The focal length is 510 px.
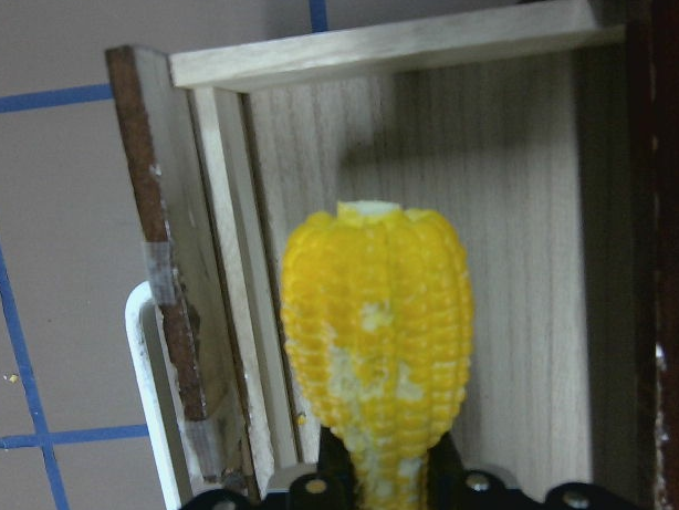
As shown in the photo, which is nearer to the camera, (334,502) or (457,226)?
(334,502)

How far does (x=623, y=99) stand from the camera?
0.205m

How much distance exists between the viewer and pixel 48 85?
1.094ft

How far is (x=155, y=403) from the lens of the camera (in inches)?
8.34

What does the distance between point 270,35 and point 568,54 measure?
0.625 feet

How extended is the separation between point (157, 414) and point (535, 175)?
0.186 meters

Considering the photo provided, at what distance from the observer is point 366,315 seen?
0.123 metres

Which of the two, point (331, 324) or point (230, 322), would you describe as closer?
point (331, 324)

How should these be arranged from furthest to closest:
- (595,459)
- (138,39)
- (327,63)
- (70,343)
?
(70,343)
(138,39)
(595,459)
(327,63)

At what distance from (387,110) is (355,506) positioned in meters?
0.156

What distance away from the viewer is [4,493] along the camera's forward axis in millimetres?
398

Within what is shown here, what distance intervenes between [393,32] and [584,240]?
0.125 meters

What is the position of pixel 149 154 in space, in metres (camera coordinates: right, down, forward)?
(-0.055, -0.029, 0.149)

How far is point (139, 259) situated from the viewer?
0.356 meters

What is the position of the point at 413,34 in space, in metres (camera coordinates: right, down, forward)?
(0.022, -0.067, 0.156)

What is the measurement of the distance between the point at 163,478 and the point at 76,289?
192 mm

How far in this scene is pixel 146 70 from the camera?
148mm

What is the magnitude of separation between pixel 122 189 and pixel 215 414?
0.736 ft

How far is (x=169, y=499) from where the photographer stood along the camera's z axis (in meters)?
0.223

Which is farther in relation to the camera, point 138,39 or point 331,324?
point 138,39

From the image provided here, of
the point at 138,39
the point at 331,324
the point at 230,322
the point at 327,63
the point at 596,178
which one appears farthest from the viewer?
the point at 138,39

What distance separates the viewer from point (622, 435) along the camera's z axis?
23.8 cm

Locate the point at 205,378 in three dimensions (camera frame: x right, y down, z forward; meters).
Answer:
(-0.044, 0.041, 0.168)
